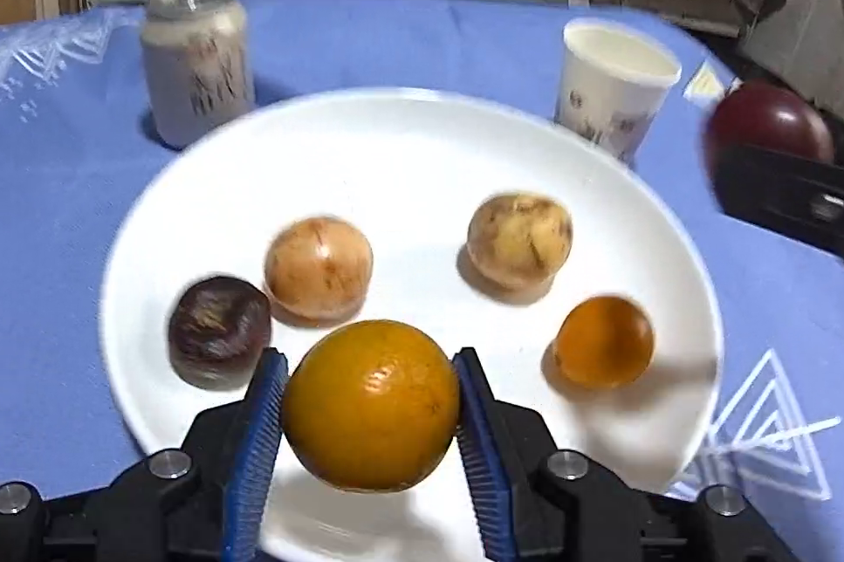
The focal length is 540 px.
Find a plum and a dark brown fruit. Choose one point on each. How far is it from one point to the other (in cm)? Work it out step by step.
Plum: pixel (771, 125), depth: about 10.8 cm
Dark brown fruit: pixel (219, 331), depth: about 18.7 cm
Offset in the image plane: about 17.0 cm
Depth offset = 18.7 - 10.8 = 7.9 cm
Straight-line distance = sqrt(offset in the image plane^2 + depth offset^2) = sqrt(17.0^2 + 7.9^2) = 18.7 cm
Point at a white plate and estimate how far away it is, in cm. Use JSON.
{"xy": [428, 154], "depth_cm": 29.6}
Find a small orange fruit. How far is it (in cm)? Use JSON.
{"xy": [604, 340], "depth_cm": 18.0}
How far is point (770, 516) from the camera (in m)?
0.159
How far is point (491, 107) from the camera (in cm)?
29.8
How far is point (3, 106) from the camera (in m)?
0.341
